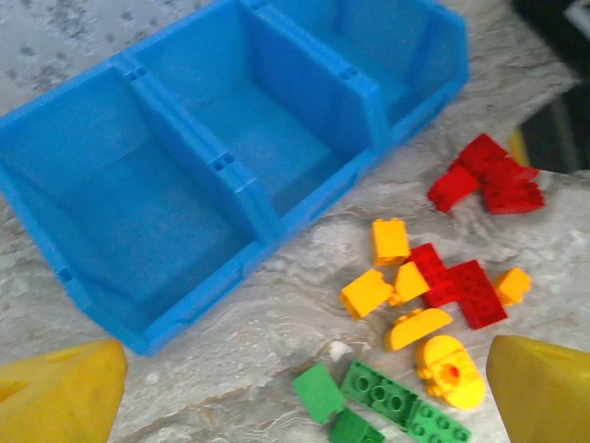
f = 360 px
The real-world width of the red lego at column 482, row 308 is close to 0.037 meters.
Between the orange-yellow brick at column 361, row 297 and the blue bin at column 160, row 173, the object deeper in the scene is the blue bin.
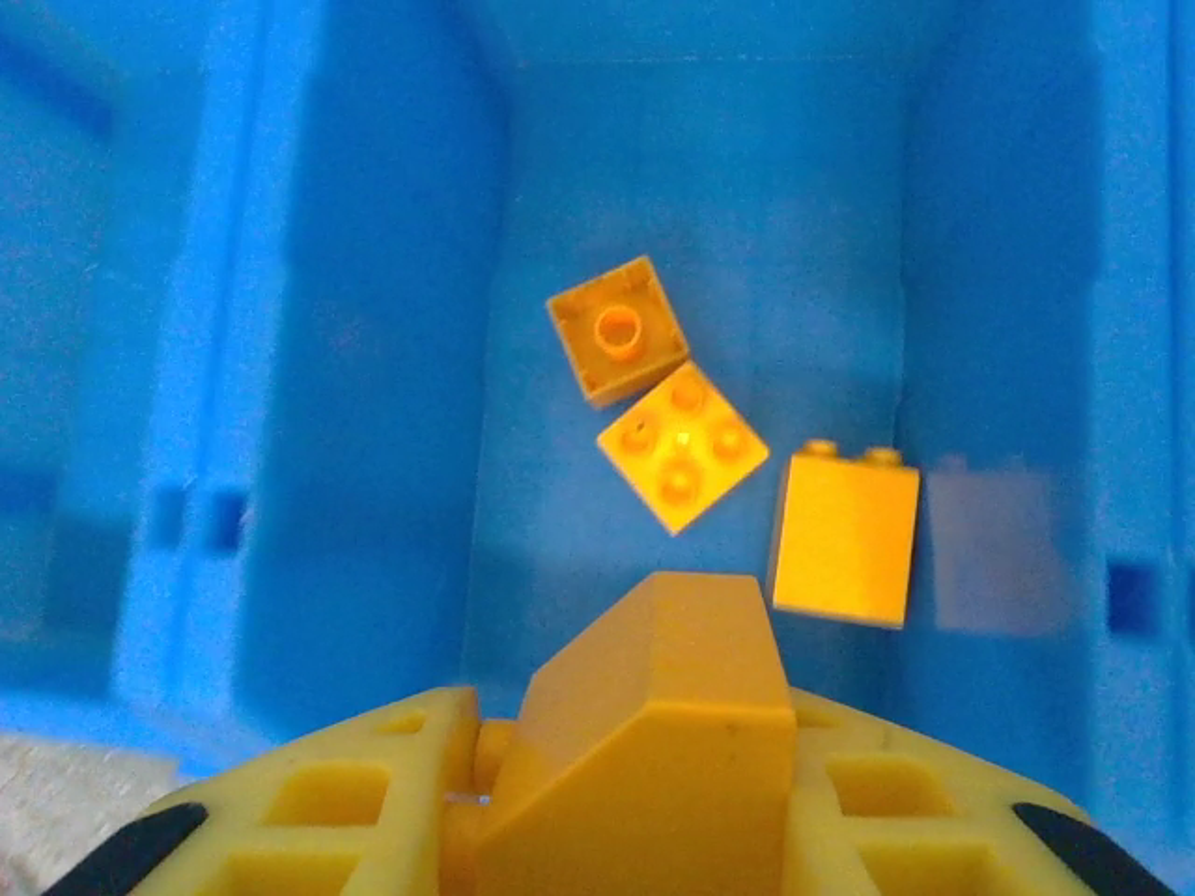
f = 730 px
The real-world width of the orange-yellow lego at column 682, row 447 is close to 0.032 meters.
